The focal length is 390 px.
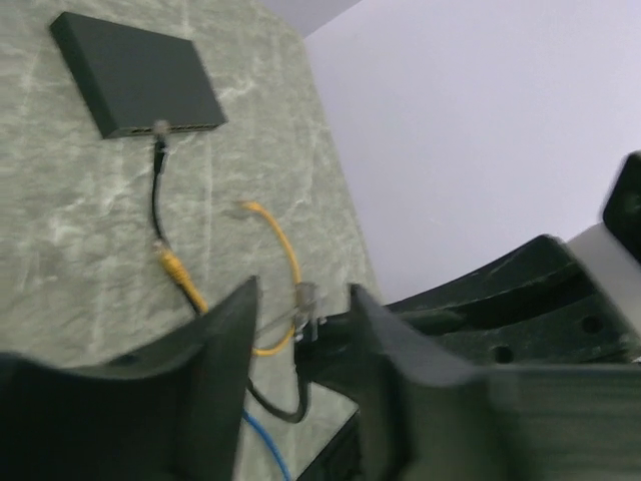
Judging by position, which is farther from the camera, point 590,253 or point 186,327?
point 590,253

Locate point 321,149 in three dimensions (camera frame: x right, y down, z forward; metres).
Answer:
(0.004, -0.176, 0.740)

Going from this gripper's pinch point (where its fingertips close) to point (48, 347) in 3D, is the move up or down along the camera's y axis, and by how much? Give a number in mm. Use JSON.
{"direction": "down", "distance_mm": 51}

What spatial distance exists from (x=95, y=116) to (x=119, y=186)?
0.062 m

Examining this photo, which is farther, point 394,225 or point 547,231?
point 394,225

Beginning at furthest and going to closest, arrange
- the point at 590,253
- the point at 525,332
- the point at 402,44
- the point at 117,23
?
the point at 402,44 > the point at 117,23 > the point at 590,253 > the point at 525,332

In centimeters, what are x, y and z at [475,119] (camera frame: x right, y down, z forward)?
(28.0, -22.1, 70.0)

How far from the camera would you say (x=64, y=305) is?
27.2 centimetres

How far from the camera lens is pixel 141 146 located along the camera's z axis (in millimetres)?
373

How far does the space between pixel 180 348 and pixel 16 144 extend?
28.3 centimetres

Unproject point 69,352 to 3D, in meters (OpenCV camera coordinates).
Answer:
(-0.171, 0.075, 0.265)

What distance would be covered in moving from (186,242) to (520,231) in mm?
562

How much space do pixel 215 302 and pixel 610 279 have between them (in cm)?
32.7

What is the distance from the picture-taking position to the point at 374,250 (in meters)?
0.805

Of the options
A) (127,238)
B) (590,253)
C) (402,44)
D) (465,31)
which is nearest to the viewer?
(590,253)

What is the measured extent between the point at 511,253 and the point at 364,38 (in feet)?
2.441

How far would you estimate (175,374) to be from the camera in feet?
0.210

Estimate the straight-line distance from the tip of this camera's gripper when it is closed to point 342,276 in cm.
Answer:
51.1

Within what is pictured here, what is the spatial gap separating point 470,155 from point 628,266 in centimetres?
57.7

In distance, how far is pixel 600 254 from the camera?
0.595 ft

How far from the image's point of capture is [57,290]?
0.271 metres

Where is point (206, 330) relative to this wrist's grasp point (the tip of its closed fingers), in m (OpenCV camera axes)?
(-0.021, 0.003, -0.055)

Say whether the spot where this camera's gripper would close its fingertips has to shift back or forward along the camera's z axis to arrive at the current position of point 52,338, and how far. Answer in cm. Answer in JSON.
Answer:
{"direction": "forward", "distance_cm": 11.0}

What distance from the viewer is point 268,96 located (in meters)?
0.624

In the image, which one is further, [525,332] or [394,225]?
[394,225]

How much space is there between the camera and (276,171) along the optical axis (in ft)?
1.889

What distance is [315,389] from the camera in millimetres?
498
